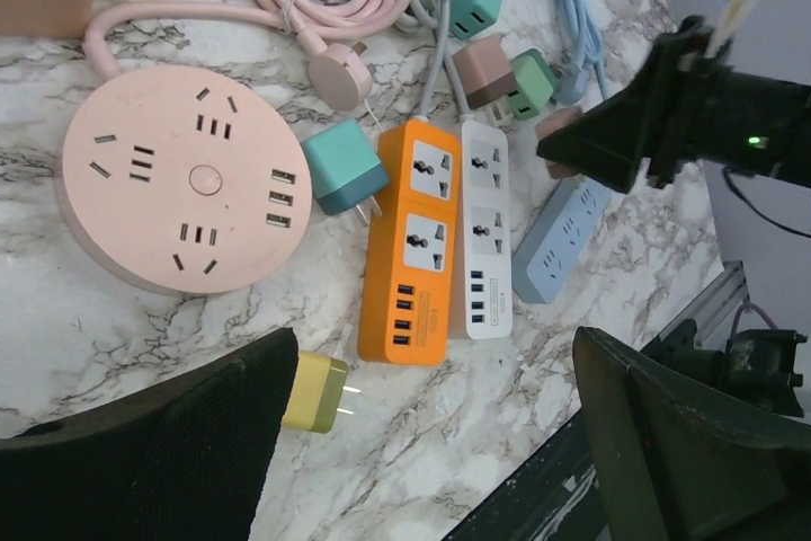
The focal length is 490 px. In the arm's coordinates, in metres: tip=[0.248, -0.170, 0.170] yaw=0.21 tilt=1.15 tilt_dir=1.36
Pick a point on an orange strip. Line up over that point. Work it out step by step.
Orange strip: at (410, 241)
Where the gripper would land: (241, 333)
Error right in the image ~ 0.093 m
Error up in the image ~ 0.059 m
Image right, in the arm's axes = (cos(yaw), sin(yaw)) = (cos(0.21), sin(0.21)) = (0.978, 0.208)
Image up, in the arm's axes = (-sin(yaw), cos(yaw)) = (-0.208, 0.978)
Move = error right * image right + error up * image up = 0.093 * (0.978, 0.208) + 0.059 * (-0.208, 0.978) = (0.079, 0.077) m
New position = tip + move = (0.248, -0.170) + (0.079, 0.077) = (0.327, -0.093) m
Length of the move = sqrt(0.079**2 + 0.077**2) = 0.110 m
Lined up before the move (within 0.02 m)? 0.110 >= 0.02, so no
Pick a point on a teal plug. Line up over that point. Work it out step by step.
Teal plug: at (344, 166)
Where the gripper would land: (241, 333)
Error right in the image ~ 0.043 m
Error up in the image ~ 0.097 m
Image right, in the arm's axes = (cos(yaw), sin(yaw)) = (cos(0.21), sin(0.21)) = (0.978, 0.208)
Image up, in the arm's axes = (-sin(yaw), cos(yaw)) = (-0.208, 0.978)
Move = error right * image right + error up * image up = 0.043 * (0.978, 0.208) + 0.097 * (-0.208, 0.978) = (0.022, 0.104) m
New position = tip + move = (0.248, -0.170) + (0.022, 0.104) = (0.270, -0.066) m
Length of the move = sqrt(0.022**2 + 0.104**2) = 0.106 m
Lined up before the move (within 0.02 m)? 0.106 >= 0.02, so no
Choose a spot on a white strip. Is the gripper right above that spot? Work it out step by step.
White strip: at (483, 225)
Where the gripper would land: (241, 333)
Error right in the image ~ 0.156 m
Error up in the image ~ 0.077 m
Image right, in the arm's axes = (cos(yaw), sin(yaw)) = (cos(0.21), sin(0.21)) = (0.978, 0.208)
Image up, in the arm's axes = (-sin(yaw), cos(yaw)) = (-0.208, 0.978)
Move = error right * image right + error up * image up = 0.156 * (0.978, 0.208) + 0.077 * (-0.208, 0.978) = (0.137, 0.108) m
New position = tip + move = (0.248, -0.170) + (0.137, 0.108) = (0.385, -0.062) m
Length of the move = sqrt(0.137**2 + 0.108**2) = 0.174 m
Lined up (within 0.02 m)? 0.174 >= 0.02, so no
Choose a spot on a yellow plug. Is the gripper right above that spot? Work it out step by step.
Yellow plug: at (315, 390)
Where the gripper would land: (241, 333)
Error right in the image ~ 0.030 m
Error up in the image ~ -0.031 m
Image right, in the arm's axes = (cos(yaw), sin(yaw)) = (cos(0.21), sin(0.21)) = (0.978, 0.208)
Image up, in the arm's axes = (-sin(yaw), cos(yaw)) = (-0.208, 0.978)
Move = error right * image right + error up * image up = 0.030 * (0.978, 0.208) + (-0.031) * (-0.208, 0.978) = (0.036, -0.024) m
New position = tip + move = (0.248, -0.170) + (0.036, -0.024) = (0.284, -0.194) m
Length of the move = sqrt(0.036**2 + (-0.024)**2) = 0.043 m
Lined up (within 0.02 m)? 0.043 >= 0.02, so no
